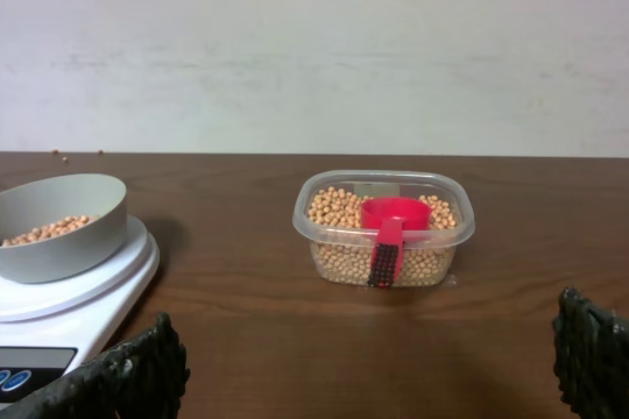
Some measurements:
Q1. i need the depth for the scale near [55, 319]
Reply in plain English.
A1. I'd estimate 28.7 centimeters.

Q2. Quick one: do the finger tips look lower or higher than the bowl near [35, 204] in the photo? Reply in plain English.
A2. The finger tips are lower in the photo.

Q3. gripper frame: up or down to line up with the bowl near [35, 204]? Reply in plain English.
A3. Shift down.

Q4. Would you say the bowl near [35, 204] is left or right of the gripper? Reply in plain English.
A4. That's left.

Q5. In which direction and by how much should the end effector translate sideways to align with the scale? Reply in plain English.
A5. Close to 23.2 centimeters left.

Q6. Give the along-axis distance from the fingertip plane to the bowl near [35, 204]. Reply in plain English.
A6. About 24.4 centimeters, forward only.

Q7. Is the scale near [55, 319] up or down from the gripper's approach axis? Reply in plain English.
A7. It's down.

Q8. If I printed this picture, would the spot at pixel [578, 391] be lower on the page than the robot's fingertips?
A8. Yes.

